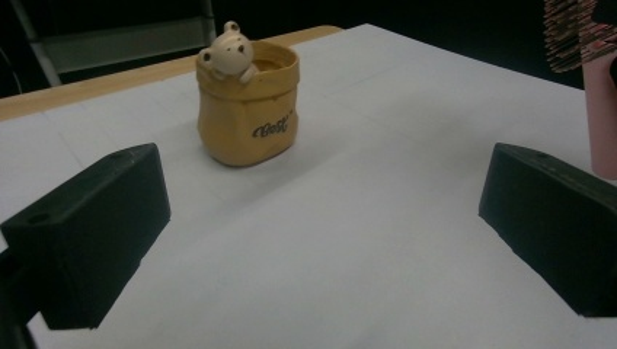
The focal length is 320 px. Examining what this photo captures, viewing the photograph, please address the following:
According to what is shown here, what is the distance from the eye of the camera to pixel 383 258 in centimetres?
20.0

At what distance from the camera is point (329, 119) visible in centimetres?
32.6

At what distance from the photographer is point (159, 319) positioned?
6.38 inches

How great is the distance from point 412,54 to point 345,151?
294mm

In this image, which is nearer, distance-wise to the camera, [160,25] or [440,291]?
[440,291]

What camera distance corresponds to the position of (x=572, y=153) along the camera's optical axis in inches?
12.02

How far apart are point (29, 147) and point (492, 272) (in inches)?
14.33

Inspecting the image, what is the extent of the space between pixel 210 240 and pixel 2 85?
1.68 m

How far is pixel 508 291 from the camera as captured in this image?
0.19 metres

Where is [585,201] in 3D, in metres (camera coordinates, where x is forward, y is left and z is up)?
(0.060, -0.053, -0.005)

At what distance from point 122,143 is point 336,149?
0.618ft

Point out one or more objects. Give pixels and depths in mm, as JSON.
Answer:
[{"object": "pot", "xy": [249, 102], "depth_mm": 224}]

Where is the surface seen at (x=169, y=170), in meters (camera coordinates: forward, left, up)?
(0.251, 0.111, 0.003)

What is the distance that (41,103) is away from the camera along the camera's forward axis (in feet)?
1.13

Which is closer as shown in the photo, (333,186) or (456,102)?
(333,186)

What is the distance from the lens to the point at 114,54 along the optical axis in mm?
1453

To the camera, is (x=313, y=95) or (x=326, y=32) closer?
(x=313, y=95)

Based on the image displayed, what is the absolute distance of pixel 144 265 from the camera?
185 mm
